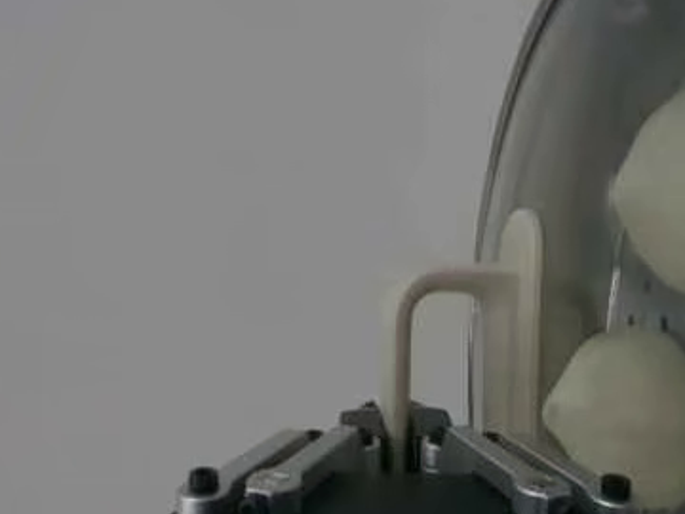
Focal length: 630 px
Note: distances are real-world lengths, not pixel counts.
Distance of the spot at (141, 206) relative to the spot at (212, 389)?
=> 154mm
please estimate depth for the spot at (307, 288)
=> 499mm
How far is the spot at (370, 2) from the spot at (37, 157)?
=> 297mm
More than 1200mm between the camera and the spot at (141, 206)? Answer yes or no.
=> no
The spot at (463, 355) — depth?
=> 501mm
